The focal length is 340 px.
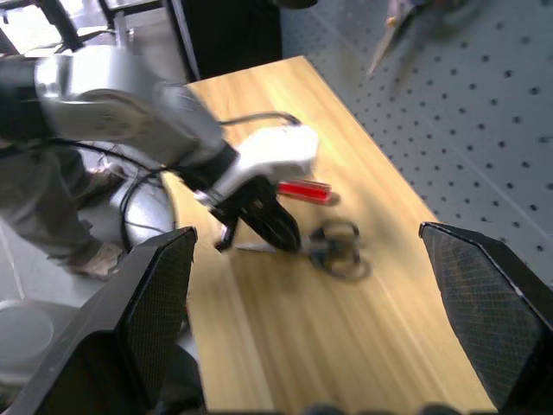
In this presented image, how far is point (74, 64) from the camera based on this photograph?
225 mm

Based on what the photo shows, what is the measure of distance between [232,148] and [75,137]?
0.392 feet

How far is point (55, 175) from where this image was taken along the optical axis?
0.92 m

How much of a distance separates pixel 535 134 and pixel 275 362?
0.26m

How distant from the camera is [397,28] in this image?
1.040ft

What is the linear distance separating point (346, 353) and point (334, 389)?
0.03 metres

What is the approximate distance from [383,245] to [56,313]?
1.124 ft

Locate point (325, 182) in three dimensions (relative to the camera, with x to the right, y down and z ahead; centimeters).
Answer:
(6.4, -3.0, 41.2)

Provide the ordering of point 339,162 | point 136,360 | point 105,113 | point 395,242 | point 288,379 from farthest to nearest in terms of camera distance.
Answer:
point 339,162, point 395,242, point 288,379, point 105,113, point 136,360

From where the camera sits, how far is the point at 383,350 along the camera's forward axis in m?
0.29

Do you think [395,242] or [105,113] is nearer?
[105,113]

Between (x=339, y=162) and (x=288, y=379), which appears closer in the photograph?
(x=288, y=379)

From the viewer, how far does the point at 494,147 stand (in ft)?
0.89

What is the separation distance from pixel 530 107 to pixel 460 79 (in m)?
0.07

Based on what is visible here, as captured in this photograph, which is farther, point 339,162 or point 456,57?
point 339,162

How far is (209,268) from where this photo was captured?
1.143ft

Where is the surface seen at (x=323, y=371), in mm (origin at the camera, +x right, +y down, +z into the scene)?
(42, 135, 280)

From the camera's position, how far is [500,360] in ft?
0.23

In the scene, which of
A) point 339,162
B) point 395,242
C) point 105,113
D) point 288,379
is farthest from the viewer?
point 339,162

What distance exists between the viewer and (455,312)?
8.6 centimetres

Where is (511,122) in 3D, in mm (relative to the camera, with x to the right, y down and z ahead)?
(179, -64, 252)

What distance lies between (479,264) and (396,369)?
0.789 ft

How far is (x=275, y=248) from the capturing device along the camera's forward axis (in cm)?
35.1
